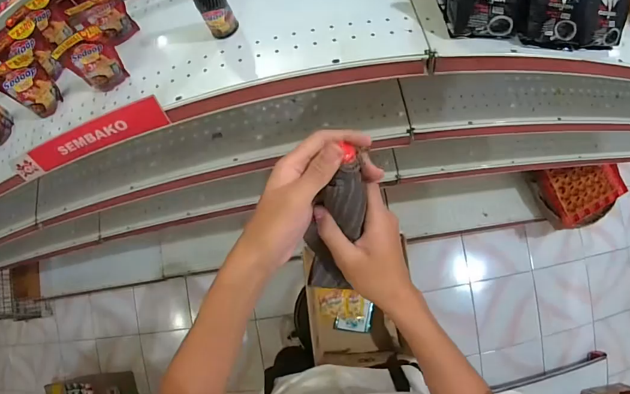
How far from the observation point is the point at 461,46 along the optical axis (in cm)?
43.1

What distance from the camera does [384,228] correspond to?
34.3 centimetres

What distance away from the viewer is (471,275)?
4.476 ft

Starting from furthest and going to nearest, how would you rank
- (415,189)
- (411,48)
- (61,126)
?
(415,189) → (61,126) → (411,48)

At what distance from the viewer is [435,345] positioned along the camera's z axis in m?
0.345

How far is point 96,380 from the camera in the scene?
1199 millimetres

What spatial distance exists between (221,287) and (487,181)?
119.7 centimetres

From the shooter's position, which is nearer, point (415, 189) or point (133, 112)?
point (133, 112)

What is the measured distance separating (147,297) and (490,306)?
58.52 inches

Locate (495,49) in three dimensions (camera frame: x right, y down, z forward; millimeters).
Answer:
(237, -211, 430)

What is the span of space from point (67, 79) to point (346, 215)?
54.3 centimetres

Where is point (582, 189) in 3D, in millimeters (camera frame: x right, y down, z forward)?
(966, -68, 1091)

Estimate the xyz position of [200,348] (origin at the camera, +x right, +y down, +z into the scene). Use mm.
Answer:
(-117, 148, 335)

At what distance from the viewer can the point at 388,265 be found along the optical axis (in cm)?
34.2

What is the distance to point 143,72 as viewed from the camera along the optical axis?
49.0cm

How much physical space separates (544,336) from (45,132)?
176.9 centimetres

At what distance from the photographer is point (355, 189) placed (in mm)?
325

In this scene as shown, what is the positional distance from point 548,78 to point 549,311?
1.097m

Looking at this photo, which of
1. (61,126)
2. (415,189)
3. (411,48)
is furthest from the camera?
(415,189)

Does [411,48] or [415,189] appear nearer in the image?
[411,48]

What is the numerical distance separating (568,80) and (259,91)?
0.682 m

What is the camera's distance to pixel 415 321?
345 millimetres
